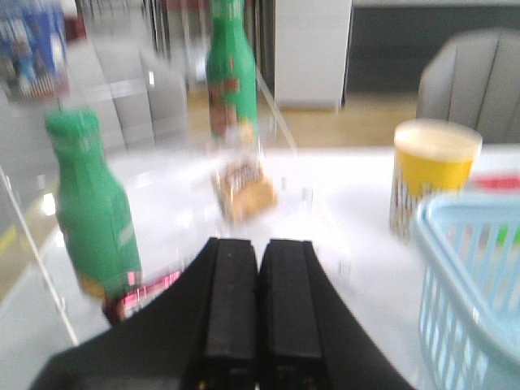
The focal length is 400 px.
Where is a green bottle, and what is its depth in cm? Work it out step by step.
Location: (94, 218)
Opposite edges: (68, 111), (114, 296)
Apparent size = √((114 − 68)² + (296 − 111)²) = 191 px
Actual size ≈ 18.8 cm
Distance = focal length × actual size / apparent size = 400 × 18.8 / 191 = 39.4 cm
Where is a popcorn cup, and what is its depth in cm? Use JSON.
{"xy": [435, 150], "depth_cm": 56.9}
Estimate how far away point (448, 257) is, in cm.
34.7
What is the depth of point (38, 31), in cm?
40.8
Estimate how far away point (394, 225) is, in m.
0.67
